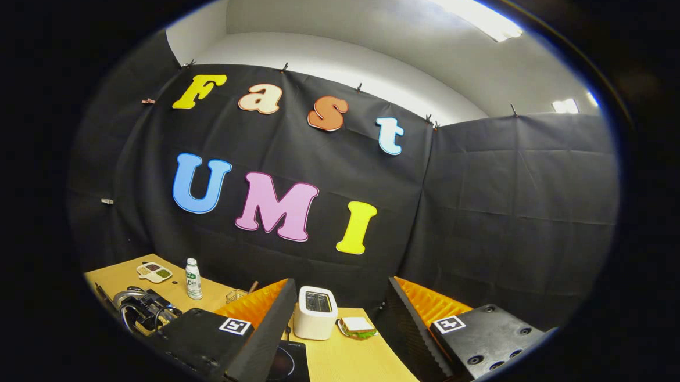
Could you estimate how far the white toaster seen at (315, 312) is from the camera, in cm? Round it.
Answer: 44 cm
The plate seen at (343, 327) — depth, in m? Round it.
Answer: 0.50 m
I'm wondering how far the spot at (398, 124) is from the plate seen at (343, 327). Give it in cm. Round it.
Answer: 132 cm
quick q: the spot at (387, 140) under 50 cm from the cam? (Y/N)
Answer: N
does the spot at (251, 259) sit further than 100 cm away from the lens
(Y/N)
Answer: N
